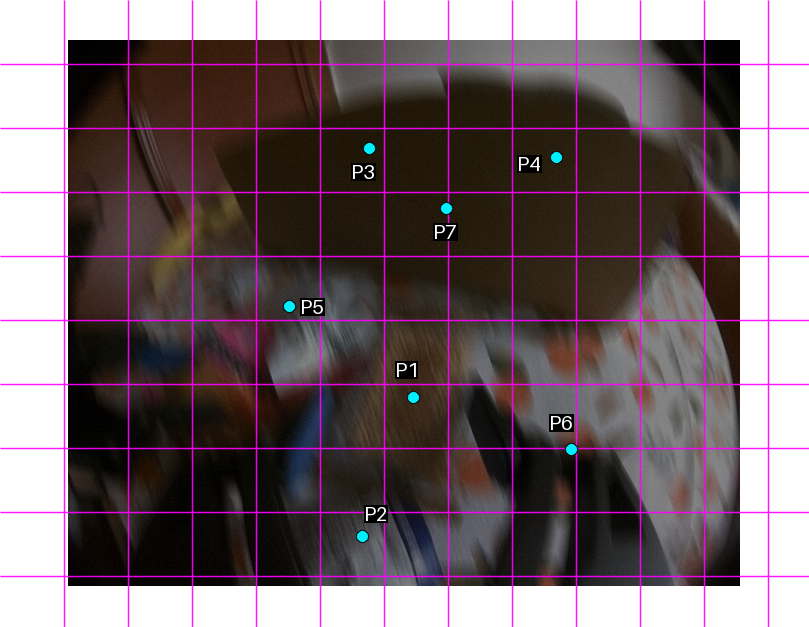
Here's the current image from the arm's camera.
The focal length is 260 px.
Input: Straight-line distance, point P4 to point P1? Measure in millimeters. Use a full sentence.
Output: The actual distance between point P4 and point P1 is close to 117 mm.
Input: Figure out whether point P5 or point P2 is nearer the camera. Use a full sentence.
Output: Measured from the camera, the closer of point P2 and point P5 is point P2.
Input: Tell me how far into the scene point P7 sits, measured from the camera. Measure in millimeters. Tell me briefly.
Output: The depth at point P7 is 119 mm.
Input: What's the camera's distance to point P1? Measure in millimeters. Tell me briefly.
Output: Point P1 sits 105 mm from the camera.
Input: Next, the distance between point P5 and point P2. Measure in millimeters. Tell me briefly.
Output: Point P5 and point P2 are 158 mm apart.
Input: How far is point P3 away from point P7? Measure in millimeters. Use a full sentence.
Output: A string stretched from point P3 to point P7 would measure 49 mm.
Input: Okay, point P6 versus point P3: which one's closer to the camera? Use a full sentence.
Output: Comparing how far point P6 and point P3 are from the camera, the nearer is point P6.
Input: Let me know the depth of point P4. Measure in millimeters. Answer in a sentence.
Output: The camera's distance to point P4 comes out to 74 mm.
